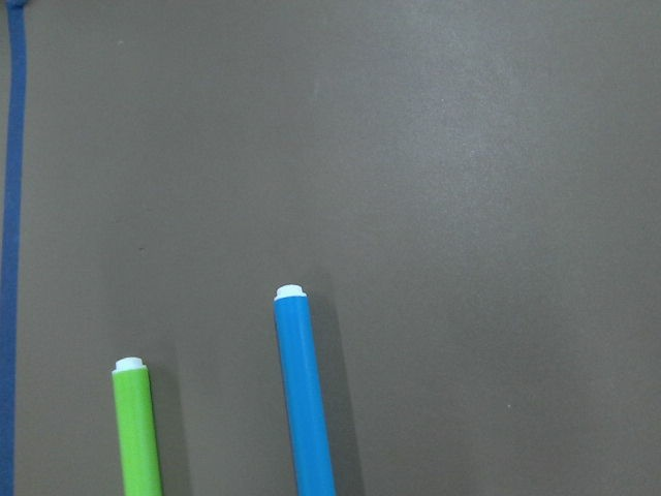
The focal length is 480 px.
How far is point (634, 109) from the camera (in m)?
0.230
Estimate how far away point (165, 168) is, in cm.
25.9
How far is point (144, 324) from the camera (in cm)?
23.8
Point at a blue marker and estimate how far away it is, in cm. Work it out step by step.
Location: (313, 467)
Edges: (285, 393), (319, 389)
Apparent size = √((319 − 285)² + (393 − 389)²) = 34 px
True size ≈ 1.5 cm
Depth = focal length × true size ÷ apparent size = 480 × 1.5 ÷ 34 = 21.2 cm
